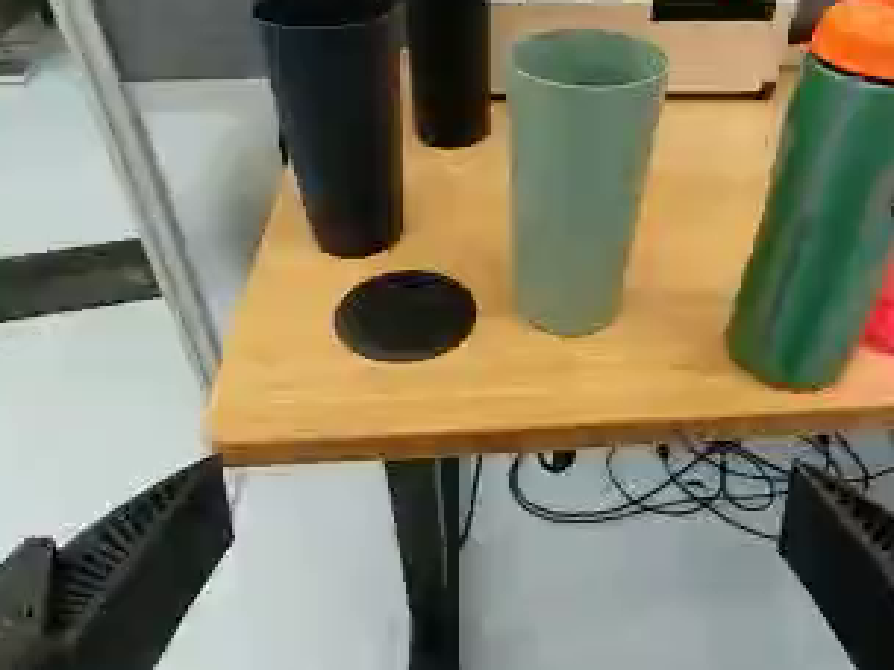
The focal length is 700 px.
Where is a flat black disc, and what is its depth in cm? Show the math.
Pixel: (404, 315)
Opposite edges: (333, 317), (474, 317)
Apparent size = 474 - 333 = 141 px
True size ≈ 9.2 cm
Depth = focal length * true size / apparent size = 700 * 9.2 / 141 = 45.7 cm
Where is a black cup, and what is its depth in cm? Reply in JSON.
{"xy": [336, 130], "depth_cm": 44.3}
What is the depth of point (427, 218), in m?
0.557
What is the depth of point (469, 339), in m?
0.449
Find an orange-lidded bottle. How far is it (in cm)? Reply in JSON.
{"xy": [845, 204], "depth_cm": 33.4}
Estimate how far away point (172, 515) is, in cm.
15.1
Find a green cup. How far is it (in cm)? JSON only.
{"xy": [577, 186], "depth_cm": 37.3}
